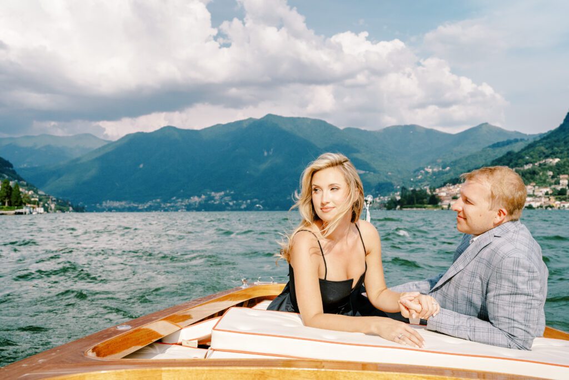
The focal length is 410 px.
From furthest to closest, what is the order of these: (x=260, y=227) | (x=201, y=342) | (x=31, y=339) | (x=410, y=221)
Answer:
(x=410, y=221), (x=260, y=227), (x=31, y=339), (x=201, y=342)

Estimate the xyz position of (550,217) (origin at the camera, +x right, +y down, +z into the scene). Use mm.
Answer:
(35883, 3742, 55250)

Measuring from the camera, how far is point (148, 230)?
35.6 meters

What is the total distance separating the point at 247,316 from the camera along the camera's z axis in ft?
8.98

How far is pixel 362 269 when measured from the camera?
3.17 m

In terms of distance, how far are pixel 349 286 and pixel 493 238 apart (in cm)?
105

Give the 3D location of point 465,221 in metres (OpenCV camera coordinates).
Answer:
(1.22, 0.21, 2.76)

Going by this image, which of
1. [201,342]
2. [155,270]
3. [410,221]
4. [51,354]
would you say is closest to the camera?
[51,354]

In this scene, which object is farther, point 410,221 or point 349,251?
point 410,221

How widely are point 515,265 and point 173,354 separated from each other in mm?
2703

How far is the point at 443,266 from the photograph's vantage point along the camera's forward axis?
1349cm

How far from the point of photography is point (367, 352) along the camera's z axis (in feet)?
7.32

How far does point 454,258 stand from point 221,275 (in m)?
10.4

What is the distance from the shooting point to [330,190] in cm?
292

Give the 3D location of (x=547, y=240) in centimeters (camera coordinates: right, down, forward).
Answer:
(1343, 259, 2098)

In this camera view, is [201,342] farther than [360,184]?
Yes

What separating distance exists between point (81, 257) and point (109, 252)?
1847 millimetres

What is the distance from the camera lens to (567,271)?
1213 cm

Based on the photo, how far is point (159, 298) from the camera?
9.77 m

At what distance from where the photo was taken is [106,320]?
7.95 metres

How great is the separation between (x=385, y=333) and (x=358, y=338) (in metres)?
0.16

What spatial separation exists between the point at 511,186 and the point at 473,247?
456mm
